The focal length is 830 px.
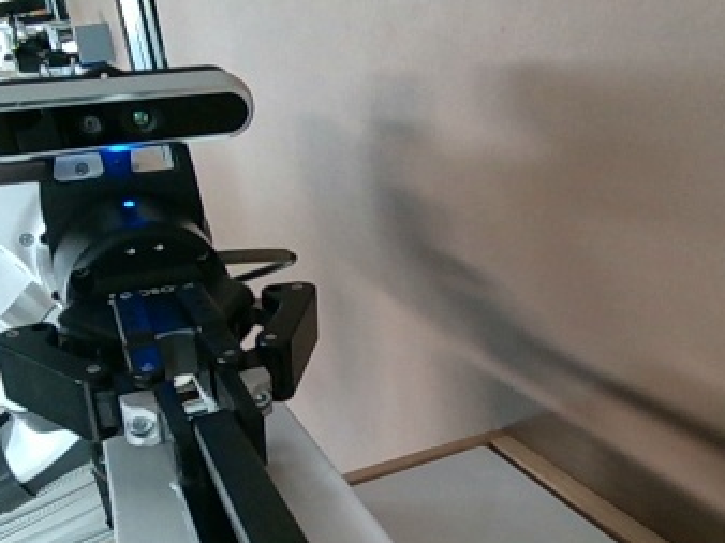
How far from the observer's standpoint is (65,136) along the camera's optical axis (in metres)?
0.328

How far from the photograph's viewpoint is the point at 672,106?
260mm

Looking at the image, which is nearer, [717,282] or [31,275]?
[717,282]

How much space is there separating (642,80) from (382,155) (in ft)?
0.816

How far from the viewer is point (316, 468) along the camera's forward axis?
269mm

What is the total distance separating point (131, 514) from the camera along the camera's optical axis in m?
0.254

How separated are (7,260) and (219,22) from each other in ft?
1.729

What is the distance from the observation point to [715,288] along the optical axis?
25.6 centimetres

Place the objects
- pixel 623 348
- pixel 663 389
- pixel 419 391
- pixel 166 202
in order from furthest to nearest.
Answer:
pixel 419 391 > pixel 166 202 > pixel 623 348 > pixel 663 389

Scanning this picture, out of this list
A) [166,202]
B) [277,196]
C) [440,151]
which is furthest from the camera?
[277,196]

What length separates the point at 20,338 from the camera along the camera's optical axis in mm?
323

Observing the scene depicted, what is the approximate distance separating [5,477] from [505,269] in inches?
13.65

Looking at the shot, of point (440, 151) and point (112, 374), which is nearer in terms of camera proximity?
point (112, 374)

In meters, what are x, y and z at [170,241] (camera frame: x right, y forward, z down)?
(-0.074, 0.329, -0.011)

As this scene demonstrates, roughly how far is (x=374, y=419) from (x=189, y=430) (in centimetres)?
41.8

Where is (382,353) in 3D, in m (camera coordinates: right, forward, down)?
(0.015, 0.591, 0.059)

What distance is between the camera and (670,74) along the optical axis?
0.257 m

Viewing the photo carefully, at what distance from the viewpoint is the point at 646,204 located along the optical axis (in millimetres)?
280

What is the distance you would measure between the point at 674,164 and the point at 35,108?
0.229 meters

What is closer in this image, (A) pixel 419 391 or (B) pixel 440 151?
(B) pixel 440 151

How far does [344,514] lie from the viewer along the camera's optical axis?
243 mm

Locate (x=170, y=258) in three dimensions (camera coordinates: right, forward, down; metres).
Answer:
(-0.074, 0.329, -0.004)

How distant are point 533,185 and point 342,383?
16.02 inches
